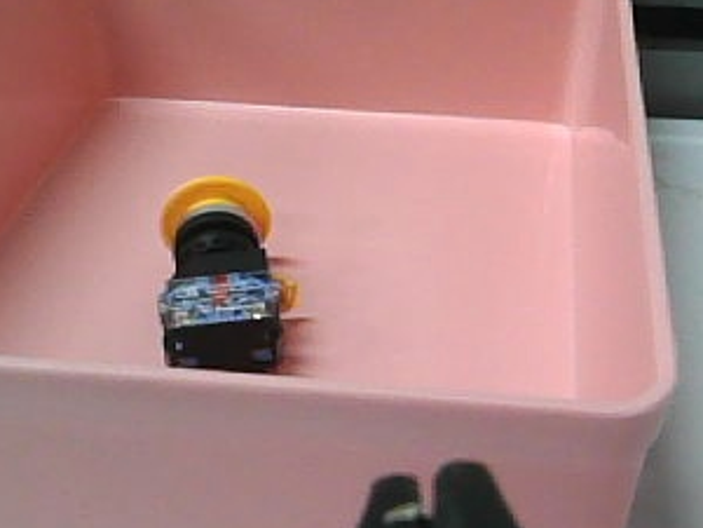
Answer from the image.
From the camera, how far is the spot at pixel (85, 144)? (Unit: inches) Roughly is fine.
20 inches
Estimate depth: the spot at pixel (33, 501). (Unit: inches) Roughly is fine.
10 inches
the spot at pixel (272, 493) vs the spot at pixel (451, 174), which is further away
the spot at pixel (451, 174)
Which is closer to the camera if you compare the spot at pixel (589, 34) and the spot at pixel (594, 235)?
the spot at pixel (594, 235)
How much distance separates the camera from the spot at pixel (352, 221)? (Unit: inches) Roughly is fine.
18 inches
